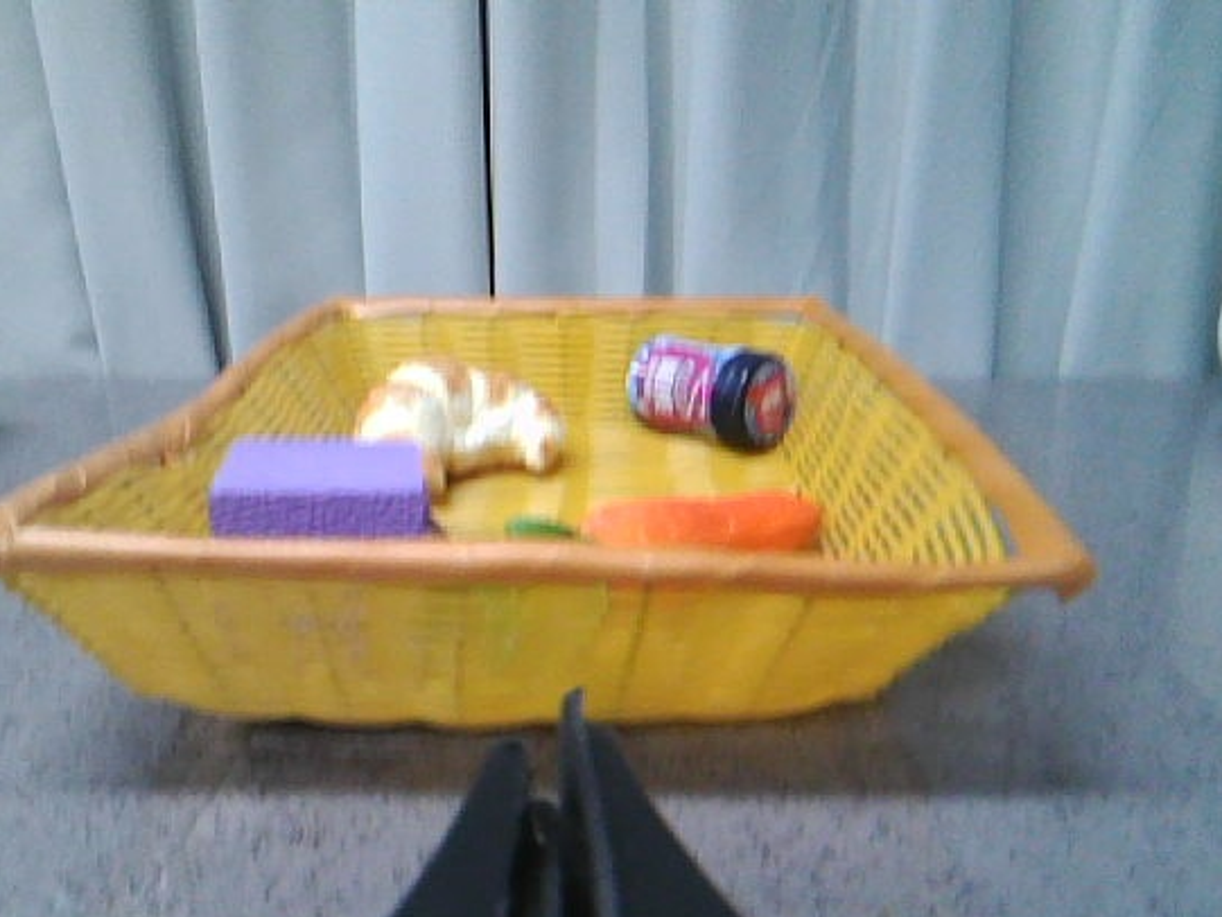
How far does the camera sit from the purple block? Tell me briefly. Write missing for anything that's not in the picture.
Approximately 0.322m.
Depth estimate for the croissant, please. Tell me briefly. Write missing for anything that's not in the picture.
Roughly 0.526m from the viewpoint.
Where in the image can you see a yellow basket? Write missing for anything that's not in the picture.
column 495, row 622
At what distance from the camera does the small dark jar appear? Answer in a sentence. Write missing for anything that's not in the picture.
The depth is 0.550m.
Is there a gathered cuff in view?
No.
